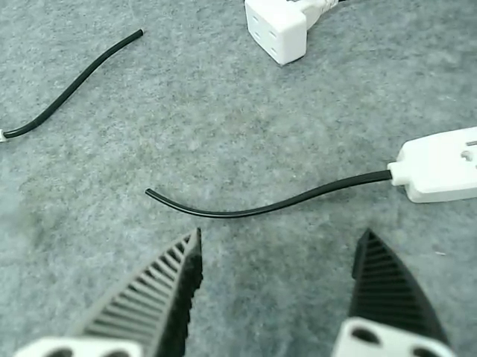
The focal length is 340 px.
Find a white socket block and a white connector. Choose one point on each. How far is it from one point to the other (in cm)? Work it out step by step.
White socket block: pixel (279, 30), depth ≈ 20.1 cm
White connector: pixel (440, 171), depth ≈ 15.4 cm
Offset across the image ≈ 10.8 cm
Depth offset = 20.1 − 15.4 = 4.7 cm
Straight-line distance = √(offset across the image² + depth offset²) = √(10.8² + 4.7²) = 11.8 cm
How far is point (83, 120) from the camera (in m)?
0.231
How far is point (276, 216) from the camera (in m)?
0.174
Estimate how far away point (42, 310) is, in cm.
17.4
